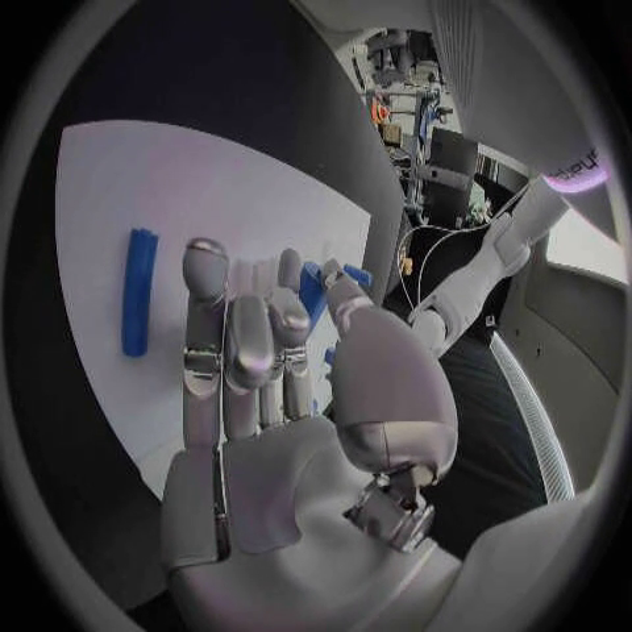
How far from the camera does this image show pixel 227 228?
10.3 cm

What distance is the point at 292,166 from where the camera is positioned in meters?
0.132

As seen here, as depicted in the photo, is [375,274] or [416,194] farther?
[416,194]

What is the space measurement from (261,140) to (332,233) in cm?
12.7

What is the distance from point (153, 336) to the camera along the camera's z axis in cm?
8.0

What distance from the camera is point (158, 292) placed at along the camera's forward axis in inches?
3.06

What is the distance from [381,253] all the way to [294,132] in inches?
14.96

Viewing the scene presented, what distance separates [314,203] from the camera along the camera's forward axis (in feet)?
0.543

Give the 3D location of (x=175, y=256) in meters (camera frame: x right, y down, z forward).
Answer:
(-0.078, -0.027, 0.081)

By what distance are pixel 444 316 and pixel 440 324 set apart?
0.031m

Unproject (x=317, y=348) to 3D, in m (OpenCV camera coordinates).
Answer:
(0.009, 0.041, 0.272)

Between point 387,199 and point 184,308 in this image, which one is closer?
point 184,308

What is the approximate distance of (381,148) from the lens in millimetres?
276

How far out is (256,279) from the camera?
136 millimetres

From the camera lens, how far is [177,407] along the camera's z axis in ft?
0.339

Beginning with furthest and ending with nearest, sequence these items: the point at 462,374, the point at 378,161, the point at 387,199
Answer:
the point at 462,374 → the point at 387,199 → the point at 378,161

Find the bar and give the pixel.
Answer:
(138,291)

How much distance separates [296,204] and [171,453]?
0.209m
